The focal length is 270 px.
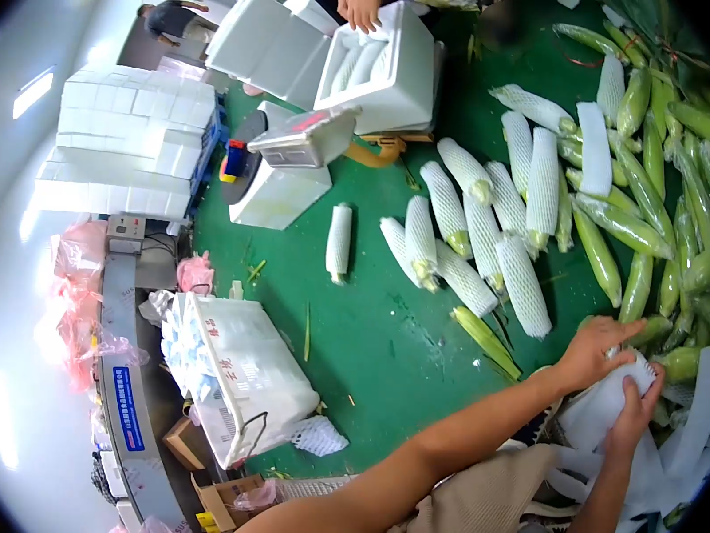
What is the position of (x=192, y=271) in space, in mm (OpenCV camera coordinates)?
(-1237, 40, 1824)

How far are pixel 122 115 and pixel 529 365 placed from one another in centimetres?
286.0

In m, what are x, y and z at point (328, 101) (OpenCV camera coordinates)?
(-0.063, -0.416, 0.598)

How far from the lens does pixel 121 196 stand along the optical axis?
1583mm

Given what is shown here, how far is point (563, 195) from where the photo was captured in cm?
42.7

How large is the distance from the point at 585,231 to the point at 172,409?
7.310 feet

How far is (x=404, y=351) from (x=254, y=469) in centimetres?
141.1

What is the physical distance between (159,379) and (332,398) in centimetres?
144.3

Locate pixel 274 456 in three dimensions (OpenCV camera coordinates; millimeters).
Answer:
(-428, 1026, 1162)

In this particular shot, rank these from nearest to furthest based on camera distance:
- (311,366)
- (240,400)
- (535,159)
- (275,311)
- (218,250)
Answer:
(535,159)
(240,400)
(311,366)
(275,311)
(218,250)

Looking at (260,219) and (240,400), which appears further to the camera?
(260,219)

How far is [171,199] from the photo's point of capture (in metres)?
1.939

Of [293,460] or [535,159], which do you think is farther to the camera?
[293,460]

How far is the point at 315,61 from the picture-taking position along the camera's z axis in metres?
0.896

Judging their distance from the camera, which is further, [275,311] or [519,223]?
[275,311]

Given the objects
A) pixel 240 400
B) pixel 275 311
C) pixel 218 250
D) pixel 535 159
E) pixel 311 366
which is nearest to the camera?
pixel 535 159

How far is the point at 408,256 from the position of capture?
625 millimetres

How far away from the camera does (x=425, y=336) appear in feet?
2.251

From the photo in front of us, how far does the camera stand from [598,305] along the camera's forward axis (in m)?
0.401

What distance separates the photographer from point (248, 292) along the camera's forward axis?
1.349m

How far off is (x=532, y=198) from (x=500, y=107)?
325mm

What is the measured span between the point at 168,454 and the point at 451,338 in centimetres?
185.5

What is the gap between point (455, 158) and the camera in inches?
23.24
